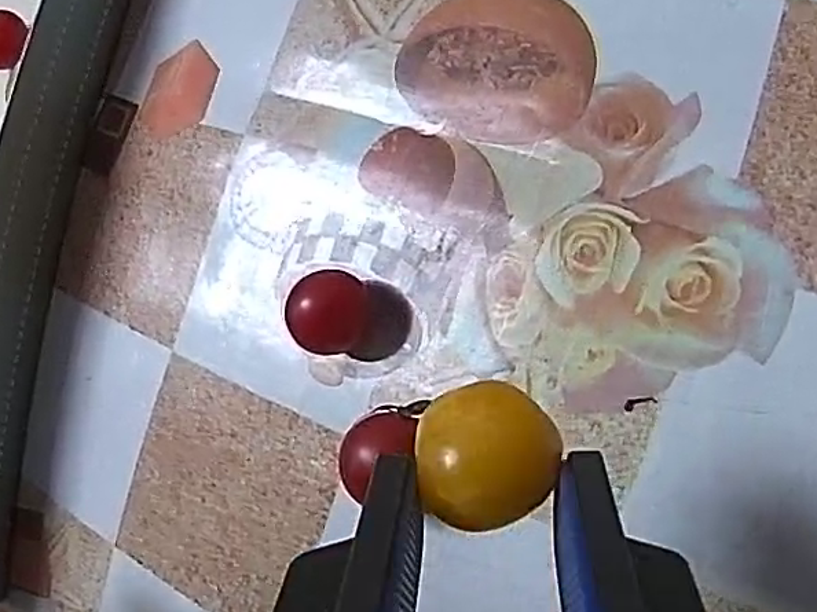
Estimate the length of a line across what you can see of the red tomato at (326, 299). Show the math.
True size ≈ 1.9 cm
Edges: (326, 268), (326, 354)
Size in pixels = 354 − 268 = 86 px
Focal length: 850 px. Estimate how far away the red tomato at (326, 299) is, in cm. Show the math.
Depth = focal length × true size / size in pixels = 850 × 1.9 / 86 = 18.8 cm
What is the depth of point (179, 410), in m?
0.221
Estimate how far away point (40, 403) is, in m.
0.246
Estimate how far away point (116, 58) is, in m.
0.261
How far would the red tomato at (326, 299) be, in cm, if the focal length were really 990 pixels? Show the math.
Depth = focal length × true size / size in pixels = 990 × 1.9 / 86 = 21.9 cm
